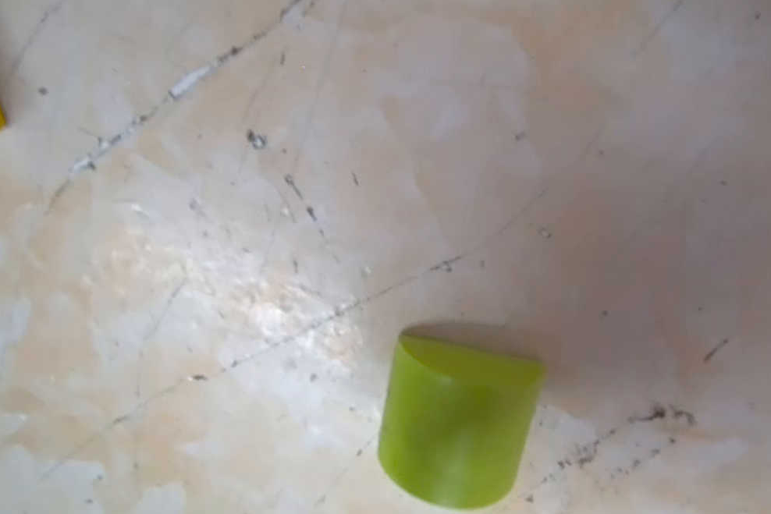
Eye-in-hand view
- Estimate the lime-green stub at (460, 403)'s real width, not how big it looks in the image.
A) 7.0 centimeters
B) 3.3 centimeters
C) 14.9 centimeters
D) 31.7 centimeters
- B
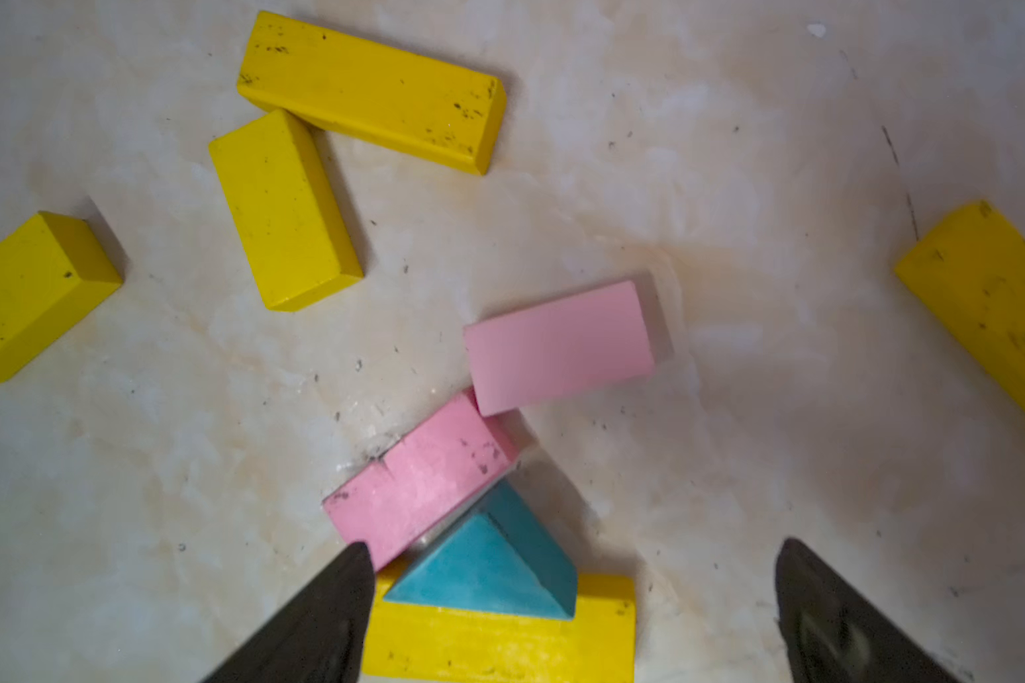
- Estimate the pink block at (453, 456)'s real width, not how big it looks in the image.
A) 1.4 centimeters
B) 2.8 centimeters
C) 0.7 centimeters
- B
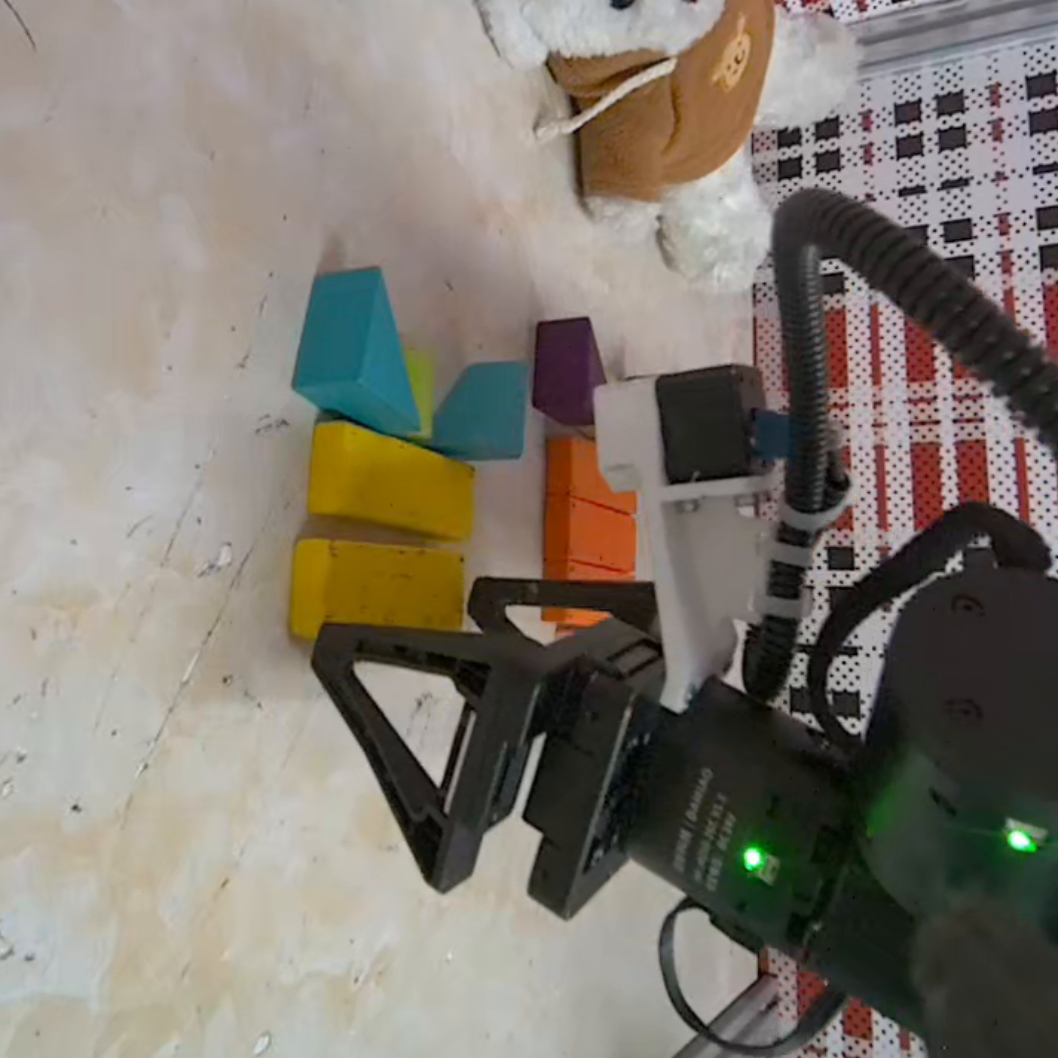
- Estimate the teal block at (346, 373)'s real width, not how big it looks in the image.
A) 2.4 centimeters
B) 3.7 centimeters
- B
